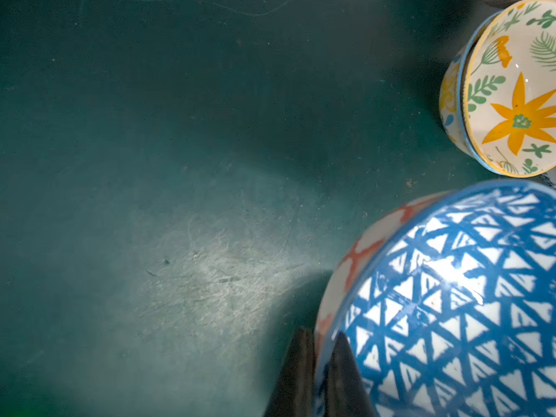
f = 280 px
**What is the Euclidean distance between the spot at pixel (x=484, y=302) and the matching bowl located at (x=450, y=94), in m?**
0.139 meters

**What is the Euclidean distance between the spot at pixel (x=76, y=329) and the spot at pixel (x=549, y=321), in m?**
0.275 meters

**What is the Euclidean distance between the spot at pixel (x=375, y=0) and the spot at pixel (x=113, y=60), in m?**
0.194 meters

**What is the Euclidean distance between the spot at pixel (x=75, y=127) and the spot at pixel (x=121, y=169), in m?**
0.033 meters

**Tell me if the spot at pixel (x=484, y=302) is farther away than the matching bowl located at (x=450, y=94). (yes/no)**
No

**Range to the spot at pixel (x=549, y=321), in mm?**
107 millimeters

